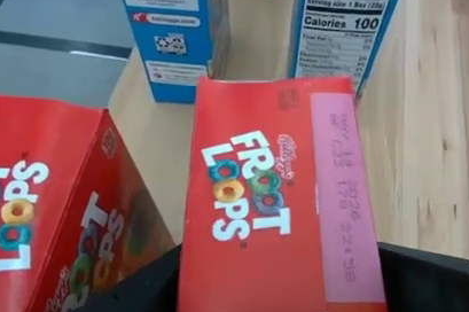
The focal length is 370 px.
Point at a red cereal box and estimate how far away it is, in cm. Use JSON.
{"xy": [283, 287], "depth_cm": 7.6}
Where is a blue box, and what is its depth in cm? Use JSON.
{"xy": [342, 15], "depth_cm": 16.7}
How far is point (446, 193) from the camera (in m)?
0.387
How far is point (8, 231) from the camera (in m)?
0.078
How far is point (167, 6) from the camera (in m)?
0.182
